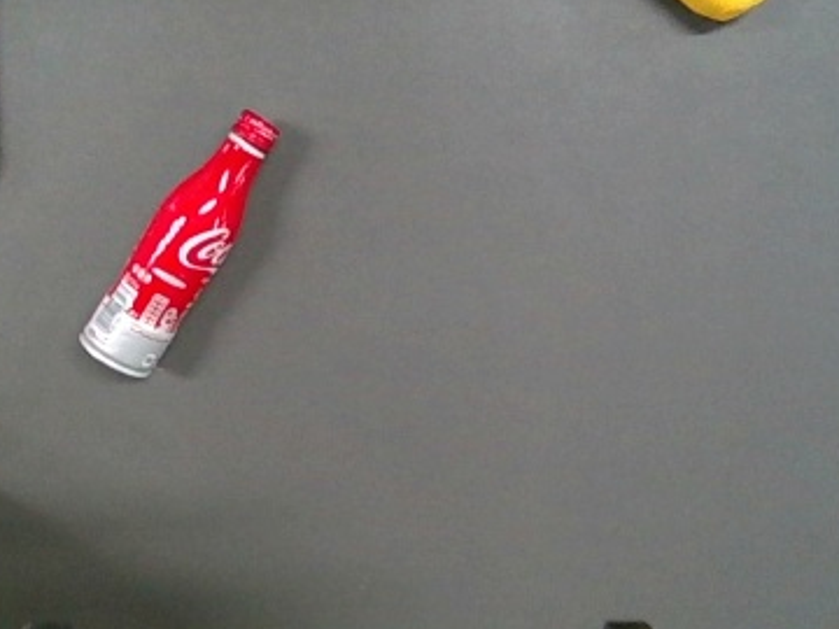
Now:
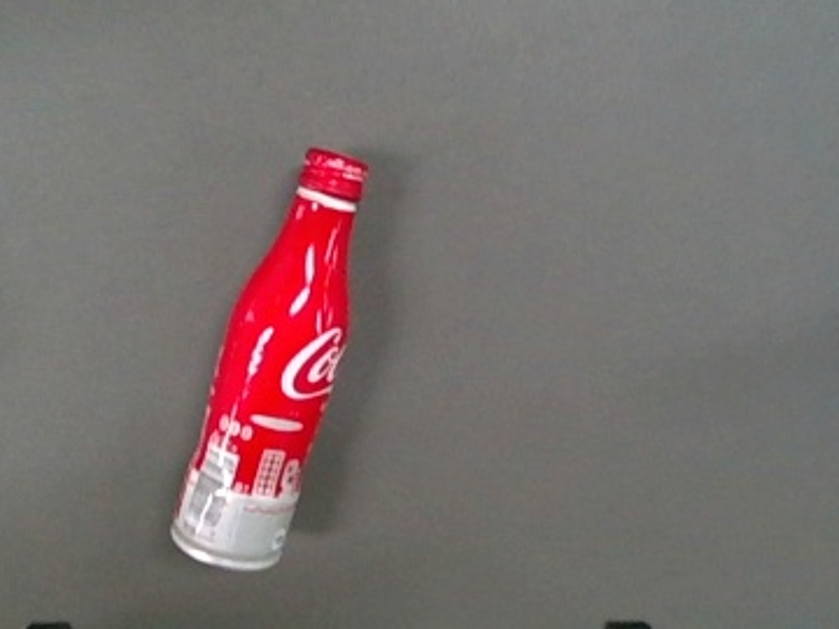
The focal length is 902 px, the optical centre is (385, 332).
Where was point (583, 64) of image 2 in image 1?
[445, 110]
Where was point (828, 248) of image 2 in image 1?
[579, 282]
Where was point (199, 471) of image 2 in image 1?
[110, 297]
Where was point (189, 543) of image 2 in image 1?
[89, 343]
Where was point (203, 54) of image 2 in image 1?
[199, 31]
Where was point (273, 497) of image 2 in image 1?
[153, 328]
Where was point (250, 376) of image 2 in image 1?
[161, 244]
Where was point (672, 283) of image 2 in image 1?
[467, 273]
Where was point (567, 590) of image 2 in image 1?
[340, 467]
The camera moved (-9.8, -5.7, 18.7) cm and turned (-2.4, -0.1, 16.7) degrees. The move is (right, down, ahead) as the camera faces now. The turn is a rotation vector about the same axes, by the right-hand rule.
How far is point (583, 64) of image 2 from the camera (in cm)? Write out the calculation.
Same point in image 1: (445, 110)
Lens distortion: small
Corrected for the turn = (445, 110) rotated by (2.4, 0.1, -16.7) degrees = (375, 62)
Shift in x = 375 - 583 = -208 px
Pixels from centre = 375 - 385 = -10 px
Depth = (focal length * move right - pixels from centre * move ahead) / shift = (902 * (-9.8) - (-10) * 18.7) / (-208) = (-8839.6 - (-187)) / (-208) = -8652.6 / (-208) = 41.6 cm
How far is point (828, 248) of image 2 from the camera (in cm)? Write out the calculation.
Same point in image 1: (579, 282)
Lens distortion: small
Corrected for the turn = (579, 282) rotated by (2.4, 0.1, -16.7) degrees = (553, 190)
Shift in x = 553 - 828 = -275 px
Pixels from centre = 553 - 385 = 168 px
Depth = (focal length * move right - pixels from centre * move ahead) / shift = (902 * (-9.8) - 168 * 18.7) / (-275) = (-8839.6 - 3141.6) / (-275) = -11981.2 / (-275) = 43.6 cm
